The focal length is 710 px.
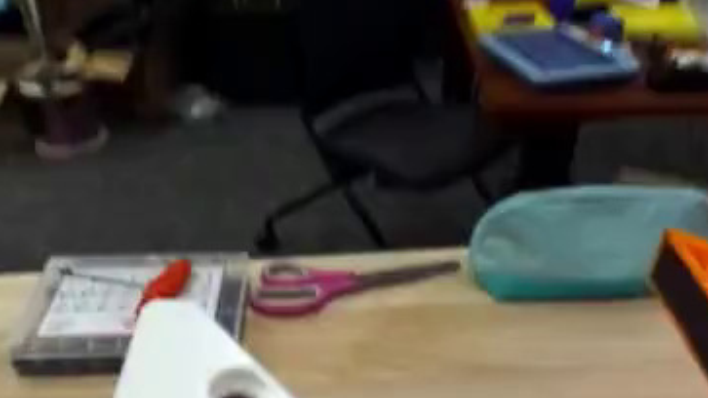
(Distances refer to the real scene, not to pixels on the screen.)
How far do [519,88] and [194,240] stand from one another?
143.6 cm

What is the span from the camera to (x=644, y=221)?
66.9 centimetres

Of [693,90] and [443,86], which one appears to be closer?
[693,90]

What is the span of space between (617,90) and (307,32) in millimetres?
839

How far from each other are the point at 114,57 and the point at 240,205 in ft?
3.517

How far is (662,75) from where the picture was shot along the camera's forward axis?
1382mm

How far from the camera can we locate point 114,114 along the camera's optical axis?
3.338m

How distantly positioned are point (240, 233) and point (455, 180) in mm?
949

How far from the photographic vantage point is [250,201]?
8.836ft

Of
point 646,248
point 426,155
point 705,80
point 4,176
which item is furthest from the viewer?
point 4,176

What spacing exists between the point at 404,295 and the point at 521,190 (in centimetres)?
97.9

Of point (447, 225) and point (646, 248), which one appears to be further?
point (447, 225)

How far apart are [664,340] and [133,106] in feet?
9.892

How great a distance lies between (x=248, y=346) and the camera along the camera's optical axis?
0.635 meters

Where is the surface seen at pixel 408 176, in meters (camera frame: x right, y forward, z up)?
(0.138, 1.817, 0.057)

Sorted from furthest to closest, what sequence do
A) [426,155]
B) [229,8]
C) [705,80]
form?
[229,8] → [426,155] → [705,80]

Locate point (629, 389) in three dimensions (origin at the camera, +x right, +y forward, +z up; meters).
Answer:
(0.225, 0.588, -0.156)

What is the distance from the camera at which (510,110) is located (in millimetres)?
1357

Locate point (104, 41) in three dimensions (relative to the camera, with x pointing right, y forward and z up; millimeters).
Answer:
(-1155, 3253, 725)

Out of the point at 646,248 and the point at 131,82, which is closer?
the point at 646,248

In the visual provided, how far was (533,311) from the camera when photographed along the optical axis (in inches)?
26.43

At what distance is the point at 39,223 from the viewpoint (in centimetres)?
258.0

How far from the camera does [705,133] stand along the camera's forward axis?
2.969 m
